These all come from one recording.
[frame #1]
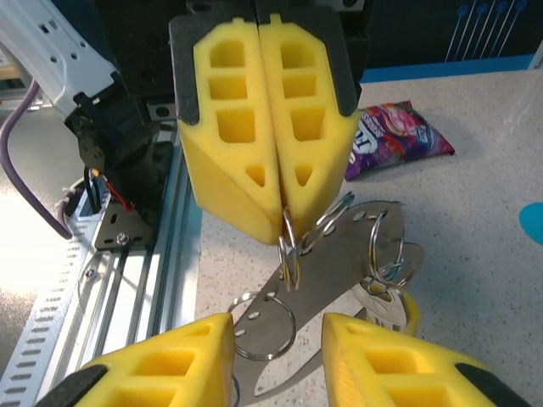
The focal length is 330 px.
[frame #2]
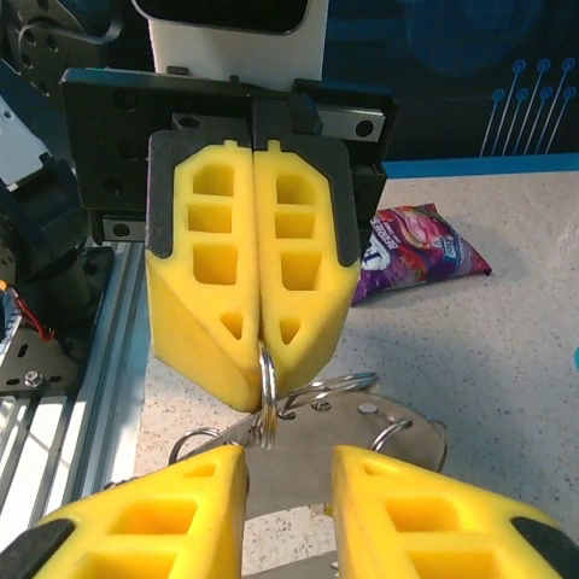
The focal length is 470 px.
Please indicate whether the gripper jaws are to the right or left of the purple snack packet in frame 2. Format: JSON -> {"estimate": "left"}
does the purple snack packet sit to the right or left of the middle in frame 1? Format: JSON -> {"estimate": "right"}
